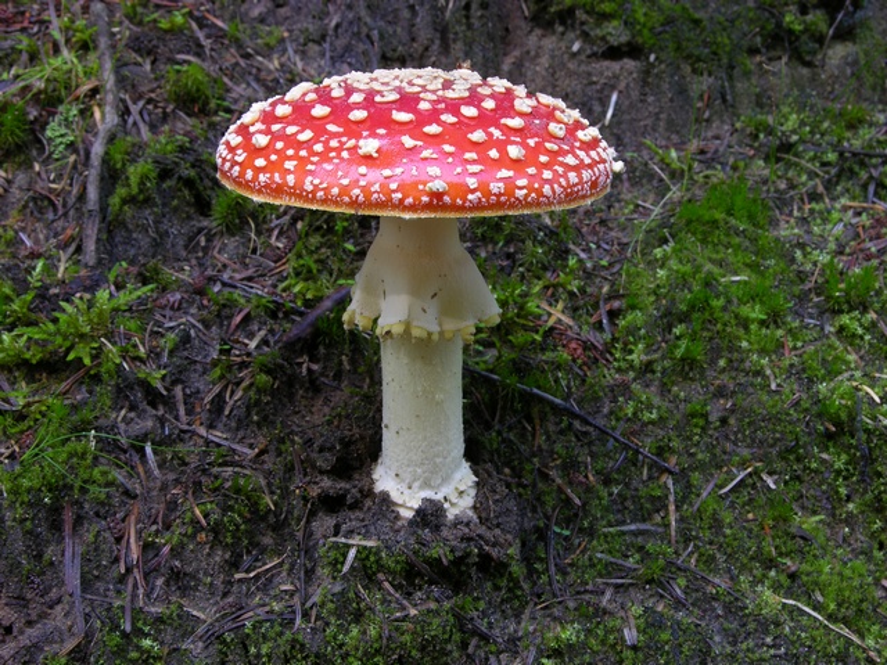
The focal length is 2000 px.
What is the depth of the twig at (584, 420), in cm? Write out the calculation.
Endpoints: (466, 365), (677, 473)
Physical span: about 9.1 cm
Span in pixels = sqrt((677 - 466)^2 + (473 - 365)^2) = 237 px
Distance from the camera = focal length * physical span / span in pixels = 2000 * 9.1 / 237 = 76.8 cm
